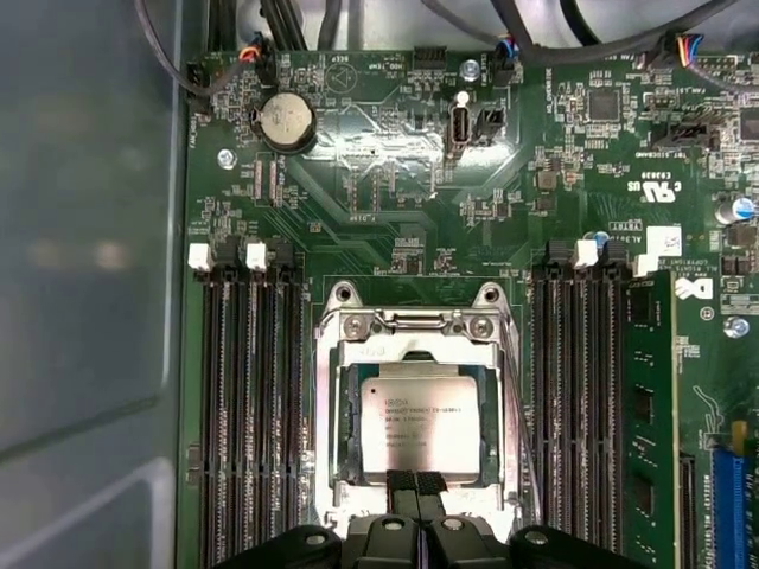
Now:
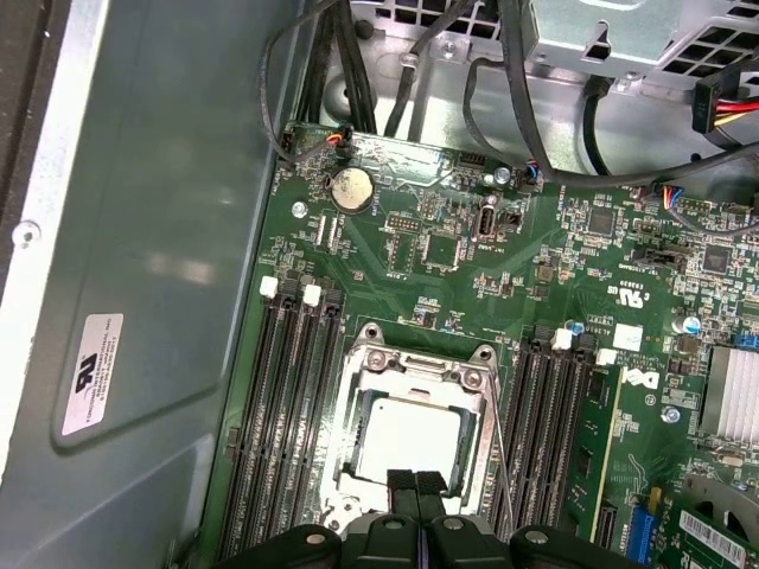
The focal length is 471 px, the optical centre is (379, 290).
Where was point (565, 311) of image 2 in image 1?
[579, 223]
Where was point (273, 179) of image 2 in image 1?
[188, 128]
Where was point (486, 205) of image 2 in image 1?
[457, 105]
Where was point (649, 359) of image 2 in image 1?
[696, 263]
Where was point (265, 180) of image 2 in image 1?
[175, 130]
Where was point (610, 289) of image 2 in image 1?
[630, 186]
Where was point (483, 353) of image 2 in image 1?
[488, 294]
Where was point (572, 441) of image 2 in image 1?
[620, 383]
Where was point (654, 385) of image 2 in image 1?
[708, 295]
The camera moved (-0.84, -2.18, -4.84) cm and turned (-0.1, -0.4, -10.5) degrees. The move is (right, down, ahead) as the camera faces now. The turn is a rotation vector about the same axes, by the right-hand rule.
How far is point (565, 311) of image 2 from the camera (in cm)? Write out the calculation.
Match in image 1: (579, 223)
Lens distortion: small
With the camera's turn undone = (579, 223) rotated by (0.1, 0.4, 10.5) degrees = (592, 260)
Parallax in y = 260 − 311 = -51 px
Pixels from centre = 260 − 290 = -30 px
Depth = (focal length × move down − pixels from centre × move ahead) / parallax = (471 × (-2.18) − (-30) × (-4.84)) / (-51) = (-1026.78 − 145.2) / (-51) = -1171.98 / (-51) = 23.0 cm
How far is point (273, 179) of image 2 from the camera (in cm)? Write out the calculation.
Match in image 1: (188, 128)
Lens distortion: small
With the camera's turn undone = (188, 128) rotated by (0.1, 0.4, 10.5) degrees = (224, 96)
Parallax in y = 96 − 179 = -83 px
Pixels from centre = 96 − 290 = -194 px
Depth = (focal length × move down − pixels from centre × move ahead) / parallax = (471 × (-2.18) − (-194) × (-4.84)) / (-83) = (-1026.78 − 938.96) / (-83) = -1965.74 / (-83) = 23.7 cm
